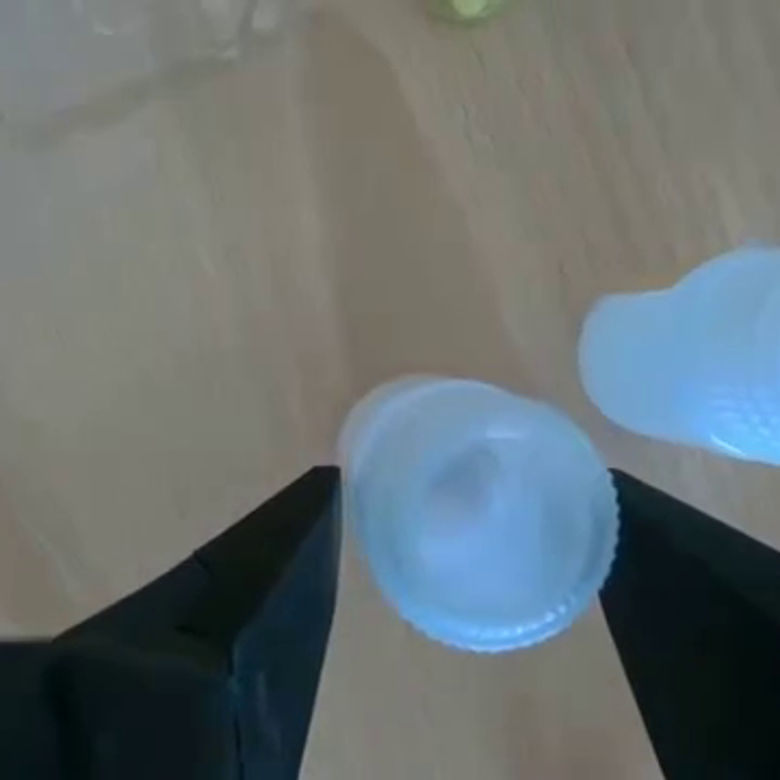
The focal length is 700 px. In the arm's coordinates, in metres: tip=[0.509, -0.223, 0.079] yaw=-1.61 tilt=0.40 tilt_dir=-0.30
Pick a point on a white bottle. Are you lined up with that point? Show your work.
White bottle: at (475, 510)
Going straight down, the gripper lands at: (464, 501)
Gap right in the picture: about -0.002 m
Gap up in the picture: about 0.001 m
Picture right, in the arm's axes = (cos(yaw), sin(yaw)) = (cos(-1.61), sin(-1.61)) = (-0.039, -0.999)
Picture up, in the arm's axes = (-sin(yaw), cos(yaw)) = (0.999, -0.039)
Move = gap right * picture right + gap up * picture up = -0.002 * (-0.039, -0.999) + 0.001 * (0.999, -0.039) = (0.001, 0.002) m
Target = tip + move = (0.509, -0.223) + (0.001, 0.002) = (0.510, -0.221) m
Length of the move = sqrt(0.001^2 + 0.002^2) = 0.002 m
Lined up (within 0.02 m)? 0.002 < 0.02, so yes
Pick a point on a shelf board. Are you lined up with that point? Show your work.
Shelf board: at (33, 326)
Going straight down, the gripper lands at: (464, 501)
Gap right in the picture: about -0.077 m
Gap up in the picture: about 0.029 m
Picture right, in the arm's axes = (cos(yaw), sin(yaw)) = (cos(-1.61), sin(-1.61)) = (-0.039, -0.999)
Picture up, in the arm's axes = (-sin(yaw), cos(yaw)) = (0.999, -0.039)
Move = gap right * picture right + gap up * picture up = -0.077 * (-0.039, -0.999) + 0.029 * (0.999, -0.039) = (0.032, 0.076) m
Target = tip + move = (0.509, -0.223) + (0.032, 0.076) = (0.541, -0.147) m
Length of the move = sqrt(0.032^2 + 0.076^2) = 0.082 m
Lined up (within 0.02 m)? 0.082 >= 0.02, so no
